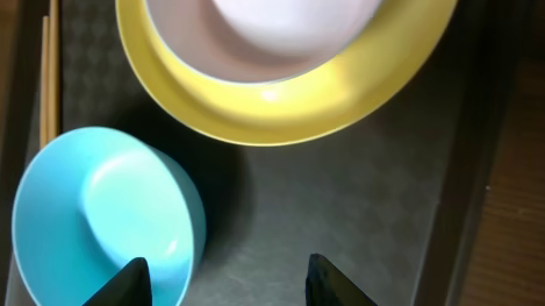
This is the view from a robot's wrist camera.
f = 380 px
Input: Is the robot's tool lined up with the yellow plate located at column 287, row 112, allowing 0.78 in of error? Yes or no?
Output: no
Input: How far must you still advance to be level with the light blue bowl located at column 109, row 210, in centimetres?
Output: 14.3 cm more.
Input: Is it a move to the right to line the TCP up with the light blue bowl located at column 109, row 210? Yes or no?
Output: no
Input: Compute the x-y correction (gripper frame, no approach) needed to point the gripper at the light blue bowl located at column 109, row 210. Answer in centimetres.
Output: The gripper should go 7.6 cm to the left and 7.1 cm down.
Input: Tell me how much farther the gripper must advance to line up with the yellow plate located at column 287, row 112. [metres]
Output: Looks like 0.129 m.
